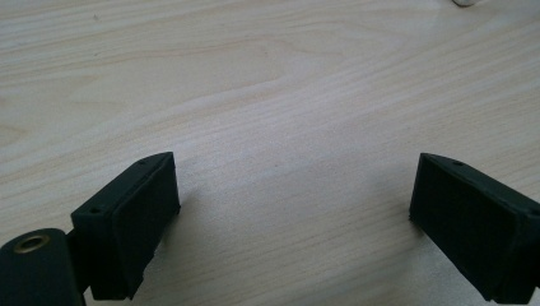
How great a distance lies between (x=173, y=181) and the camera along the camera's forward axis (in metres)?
0.09

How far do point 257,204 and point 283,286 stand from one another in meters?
0.03

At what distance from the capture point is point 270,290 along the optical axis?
9.0 centimetres

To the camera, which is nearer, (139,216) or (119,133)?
(139,216)

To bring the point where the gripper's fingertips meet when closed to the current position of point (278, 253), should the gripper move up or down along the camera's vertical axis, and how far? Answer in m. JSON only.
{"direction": "down", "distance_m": 0.027}

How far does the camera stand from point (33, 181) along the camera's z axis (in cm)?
10.7

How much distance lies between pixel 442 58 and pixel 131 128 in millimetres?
151

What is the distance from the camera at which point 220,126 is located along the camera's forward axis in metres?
0.12

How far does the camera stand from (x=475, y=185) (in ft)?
0.21

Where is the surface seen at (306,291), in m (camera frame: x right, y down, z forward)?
(0.012, 0.045, 0.090)

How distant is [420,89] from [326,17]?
0.208ft

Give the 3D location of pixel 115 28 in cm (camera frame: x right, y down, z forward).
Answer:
(-8.3, -6.7, 14.7)

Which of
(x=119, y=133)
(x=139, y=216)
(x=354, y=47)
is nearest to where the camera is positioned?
(x=139, y=216)

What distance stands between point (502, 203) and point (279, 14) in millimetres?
135

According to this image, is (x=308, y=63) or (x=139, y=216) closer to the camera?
(x=139, y=216)

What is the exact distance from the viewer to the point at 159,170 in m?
0.08

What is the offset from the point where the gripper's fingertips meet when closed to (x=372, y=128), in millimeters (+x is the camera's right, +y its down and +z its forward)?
(34, -18, 5)

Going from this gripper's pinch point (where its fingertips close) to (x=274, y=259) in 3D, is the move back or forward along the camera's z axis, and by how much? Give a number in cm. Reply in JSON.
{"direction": "back", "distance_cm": 1.9}

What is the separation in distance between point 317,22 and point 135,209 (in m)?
0.13

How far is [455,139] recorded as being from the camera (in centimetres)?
11.6

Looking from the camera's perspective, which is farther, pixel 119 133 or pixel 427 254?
pixel 119 133

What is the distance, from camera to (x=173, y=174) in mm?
89

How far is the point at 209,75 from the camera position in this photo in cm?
13.1

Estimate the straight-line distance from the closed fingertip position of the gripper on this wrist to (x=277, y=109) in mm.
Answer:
29

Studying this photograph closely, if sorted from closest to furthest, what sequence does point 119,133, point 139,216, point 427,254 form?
point 139,216, point 427,254, point 119,133

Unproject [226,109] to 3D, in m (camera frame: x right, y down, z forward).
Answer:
(-0.020, -0.020, 0.123)

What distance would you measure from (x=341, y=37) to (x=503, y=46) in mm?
83
